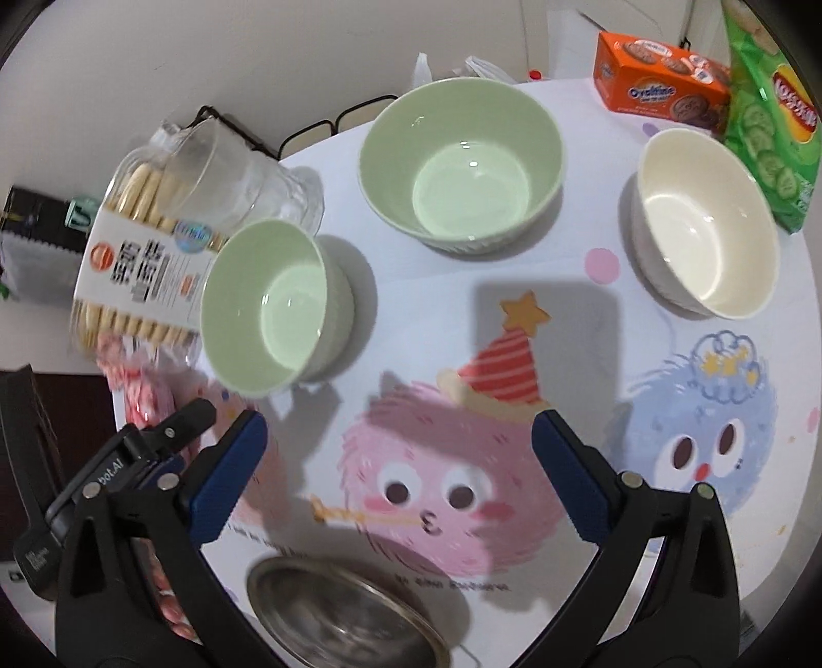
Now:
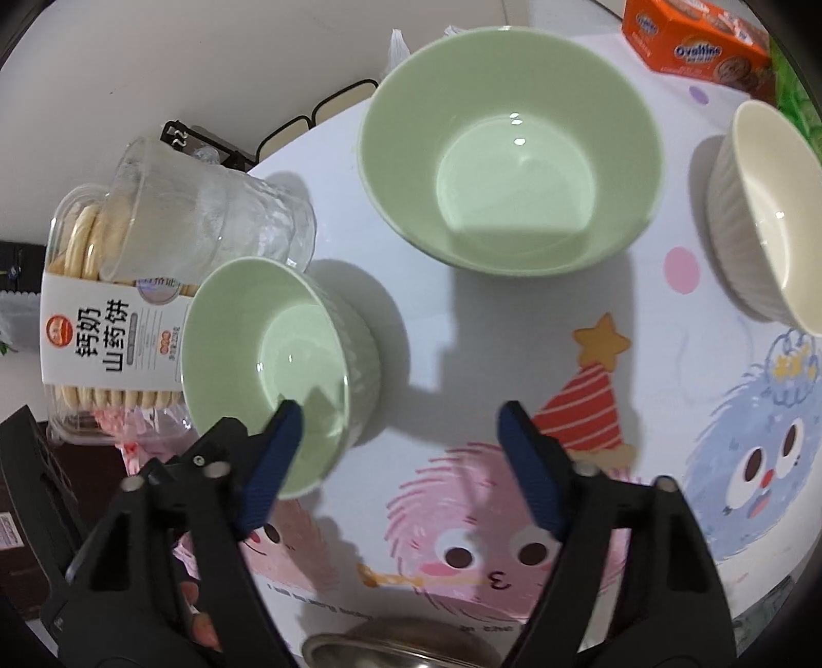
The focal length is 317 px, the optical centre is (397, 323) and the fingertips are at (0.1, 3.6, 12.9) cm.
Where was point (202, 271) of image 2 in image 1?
[234, 226]
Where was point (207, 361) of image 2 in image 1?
[223, 295]
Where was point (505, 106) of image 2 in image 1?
[472, 135]
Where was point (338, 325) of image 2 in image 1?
[329, 281]
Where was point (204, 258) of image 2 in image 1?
[238, 217]
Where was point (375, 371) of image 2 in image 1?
[350, 319]
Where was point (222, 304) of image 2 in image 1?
[244, 255]
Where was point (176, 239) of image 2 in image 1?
[221, 199]
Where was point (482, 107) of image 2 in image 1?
[455, 134]
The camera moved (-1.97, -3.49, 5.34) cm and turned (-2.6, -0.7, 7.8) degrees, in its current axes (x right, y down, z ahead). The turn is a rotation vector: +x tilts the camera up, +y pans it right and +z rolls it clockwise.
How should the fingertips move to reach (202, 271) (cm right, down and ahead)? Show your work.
In image 1: (234, 226)
Lens distortion: too large to triangulate
Depth by eye: about 14.1 cm
Right of the camera: about -10.2 cm
Down from the camera: about -2.7 cm
Offset = (right, down, depth) - fingertips = (-10.2, -2.7, 14.1) - (0.1, 3.6, 12.9) = (-10.3, -6.3, 1.2) cm
Would the fingertips close on that exact spot? no
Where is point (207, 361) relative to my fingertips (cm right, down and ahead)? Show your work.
In image 1: (223, 295)
Lens distortion: too large to triangulate
Depth by eye: about 16.3 cm
Right of the camera: about -11.3 cm
Down from the camera: about 2.3 cm
Offset = (right, down, depth) - fingertips = (-11.3, 2.3, 16.3) - (0.1, 3.6, 12.9) = (-11.4, -1.3, 3.4) cm
Would the fingertips close on that exact spot? no
